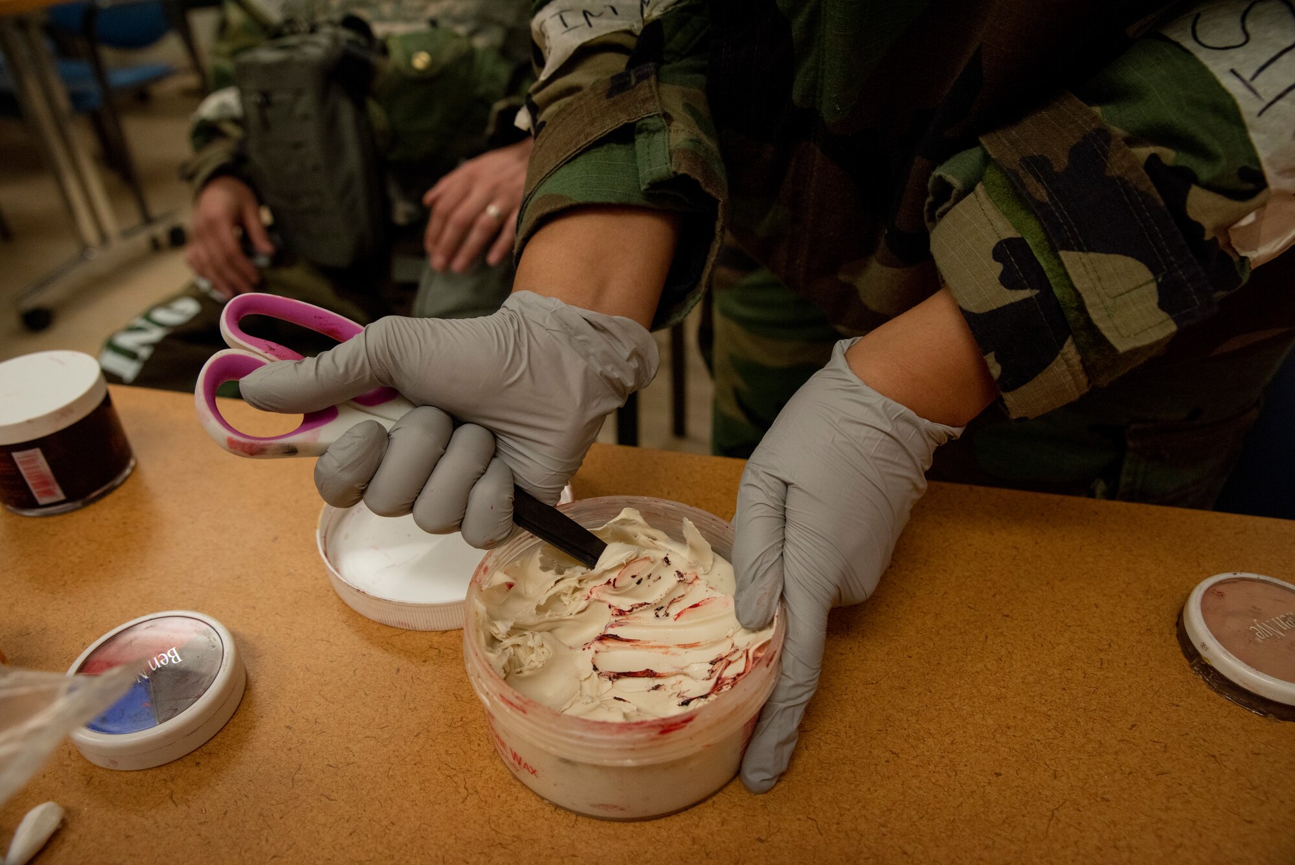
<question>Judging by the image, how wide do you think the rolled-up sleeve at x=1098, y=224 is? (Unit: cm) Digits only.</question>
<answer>14.3</answer>
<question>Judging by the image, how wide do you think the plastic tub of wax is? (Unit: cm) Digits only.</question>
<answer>11.6</answer>
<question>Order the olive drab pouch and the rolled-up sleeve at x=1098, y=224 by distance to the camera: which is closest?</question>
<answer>rolled-up sleeve</answer>
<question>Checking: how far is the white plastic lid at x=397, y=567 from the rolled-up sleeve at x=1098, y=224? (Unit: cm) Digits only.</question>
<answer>33.5</answer>
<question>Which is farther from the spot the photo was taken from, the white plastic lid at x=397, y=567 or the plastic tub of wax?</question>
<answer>white plastic lid</answer>
